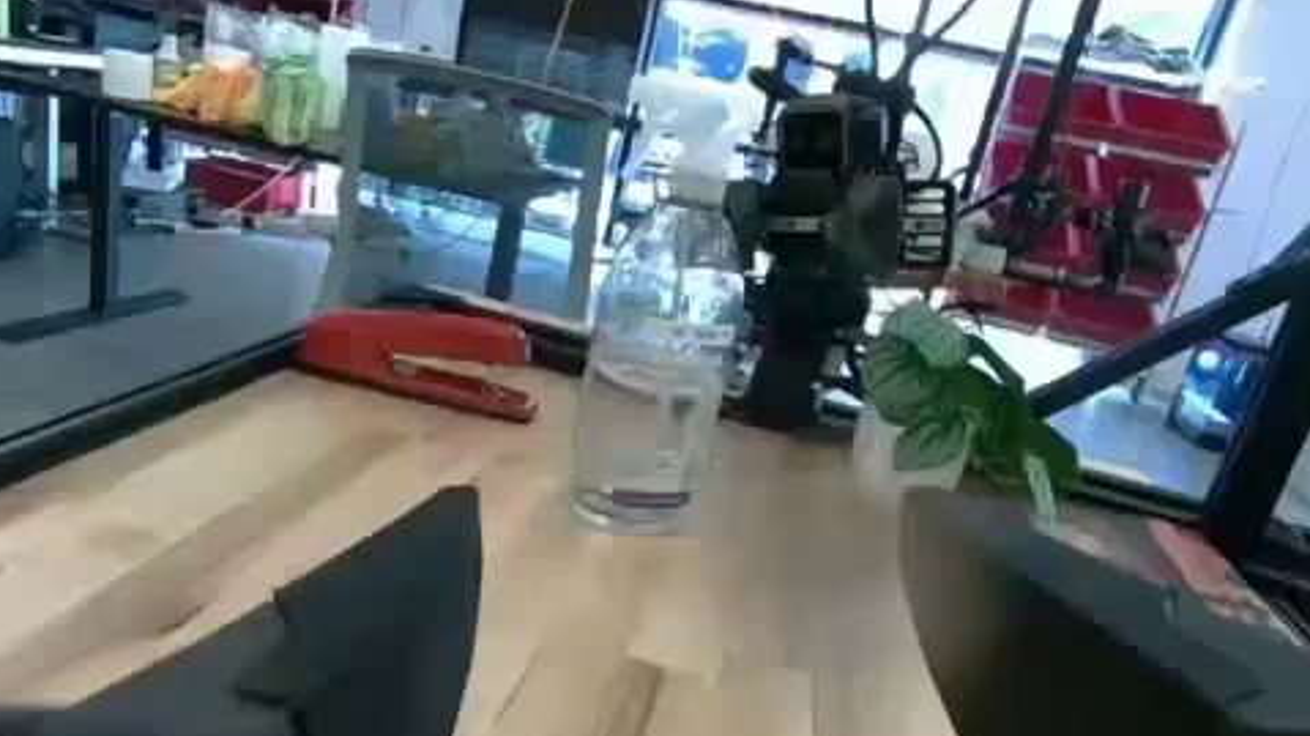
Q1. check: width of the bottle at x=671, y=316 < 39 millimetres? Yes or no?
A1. No

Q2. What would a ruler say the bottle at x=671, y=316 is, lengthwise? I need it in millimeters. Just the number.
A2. 190

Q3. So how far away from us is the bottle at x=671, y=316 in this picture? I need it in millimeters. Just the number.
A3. 453

